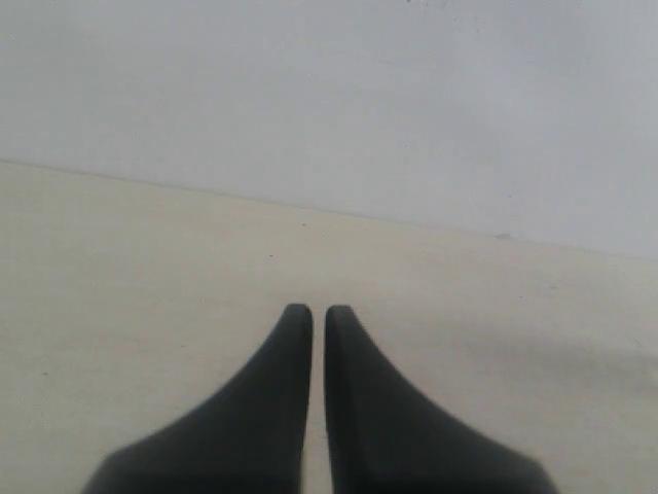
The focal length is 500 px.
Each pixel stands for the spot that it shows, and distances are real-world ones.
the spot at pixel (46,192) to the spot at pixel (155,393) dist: 13.5in.
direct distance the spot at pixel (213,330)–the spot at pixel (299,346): 14.4in.
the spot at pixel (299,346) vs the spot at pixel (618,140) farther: The spot at pixel (618,140).
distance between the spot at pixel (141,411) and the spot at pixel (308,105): 16.1in.
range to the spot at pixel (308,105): 24.9in.
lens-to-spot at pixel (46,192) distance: 23.4in.
